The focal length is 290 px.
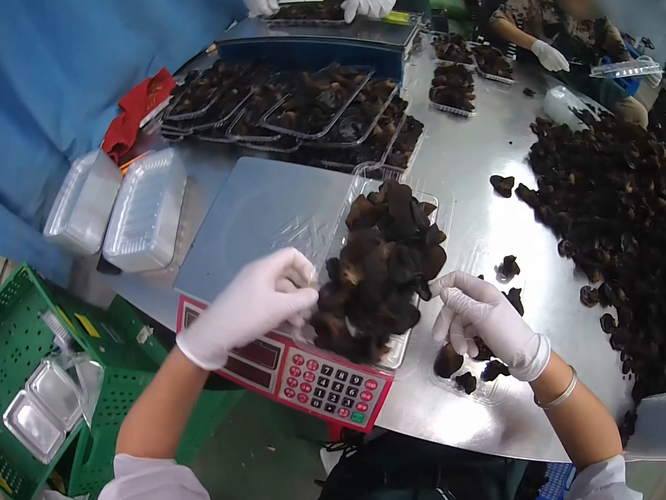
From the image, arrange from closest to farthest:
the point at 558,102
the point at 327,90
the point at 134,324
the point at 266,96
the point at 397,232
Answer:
the point at 397,232
the point at 327,90
the point at 266,96
the point at 558,102
the point at 134,324

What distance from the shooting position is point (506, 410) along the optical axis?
317 mm

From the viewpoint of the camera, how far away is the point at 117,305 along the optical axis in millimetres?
846

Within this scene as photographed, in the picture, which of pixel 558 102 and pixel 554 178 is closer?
pixel 554 178

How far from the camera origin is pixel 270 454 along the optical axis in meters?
0.994

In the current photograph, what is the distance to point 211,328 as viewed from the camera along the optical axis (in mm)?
224

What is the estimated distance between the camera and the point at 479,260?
1.367 feet

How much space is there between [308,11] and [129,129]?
581 millimetres

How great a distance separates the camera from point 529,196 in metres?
0.458

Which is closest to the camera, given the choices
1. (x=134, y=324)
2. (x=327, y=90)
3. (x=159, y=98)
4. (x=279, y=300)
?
(x=279, y=300)

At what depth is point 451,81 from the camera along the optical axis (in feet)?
1.894

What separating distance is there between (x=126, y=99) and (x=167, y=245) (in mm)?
624

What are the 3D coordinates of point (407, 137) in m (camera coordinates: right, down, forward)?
(0.141, -0.212, 0.500)

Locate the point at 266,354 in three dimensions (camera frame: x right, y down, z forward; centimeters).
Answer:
(-8.1, 12.7, 33.0)

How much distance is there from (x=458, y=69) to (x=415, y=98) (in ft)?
0.584

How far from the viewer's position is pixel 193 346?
0.705 feet

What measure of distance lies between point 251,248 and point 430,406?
320 mm

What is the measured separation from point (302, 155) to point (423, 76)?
1.464 ft

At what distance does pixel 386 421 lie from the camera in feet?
1.137

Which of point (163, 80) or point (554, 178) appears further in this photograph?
point (163, 80)

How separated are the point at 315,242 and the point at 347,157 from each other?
200mm

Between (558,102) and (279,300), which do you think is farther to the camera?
(558,102)

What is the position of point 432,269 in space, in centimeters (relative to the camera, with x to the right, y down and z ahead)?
(10.5, 1.9, 29.0)
